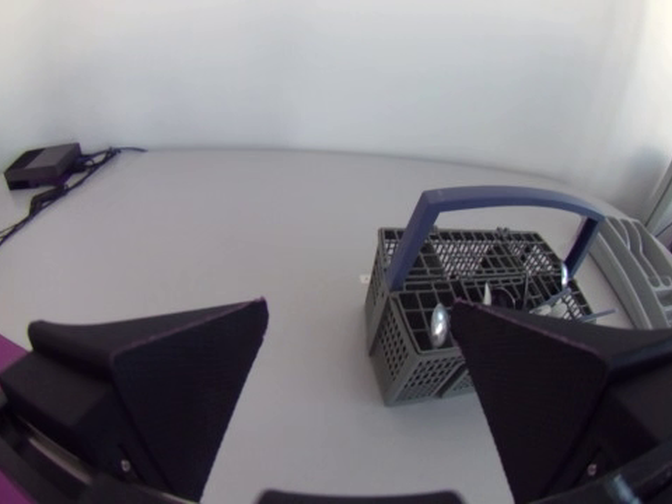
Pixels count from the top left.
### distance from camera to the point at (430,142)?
The point at (430,142) sits about 71.1 centimeters away.

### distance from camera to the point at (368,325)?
The point at (368,325) sits about 36.4 centimeters away.

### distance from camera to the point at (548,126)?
The point at (548,126) sits about 67.8 centimeters away.

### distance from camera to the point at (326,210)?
The point at (326,210) sits about 53.7 centimeters away.

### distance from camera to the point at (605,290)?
The point at (605,290) sits about 43.9 centimeters away.

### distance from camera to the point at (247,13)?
The point at (247,13) sits about 47.9 centimeters away.

